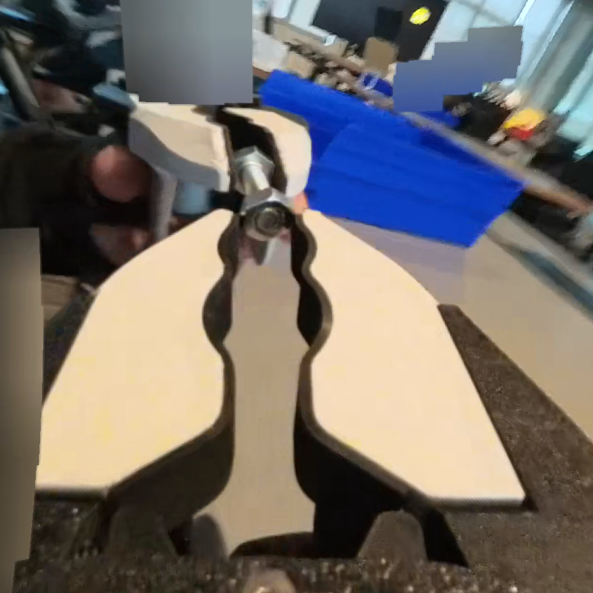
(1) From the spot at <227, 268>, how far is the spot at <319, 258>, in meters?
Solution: 0.020 m
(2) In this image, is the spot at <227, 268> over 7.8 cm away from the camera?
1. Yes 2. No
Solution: 1.
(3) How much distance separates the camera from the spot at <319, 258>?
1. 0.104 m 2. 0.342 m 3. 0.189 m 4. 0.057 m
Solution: 1.
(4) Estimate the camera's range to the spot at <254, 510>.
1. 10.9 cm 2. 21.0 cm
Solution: 2.
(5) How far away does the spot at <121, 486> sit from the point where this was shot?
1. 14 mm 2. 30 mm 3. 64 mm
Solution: 3.
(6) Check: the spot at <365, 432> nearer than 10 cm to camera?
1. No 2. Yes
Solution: 2.
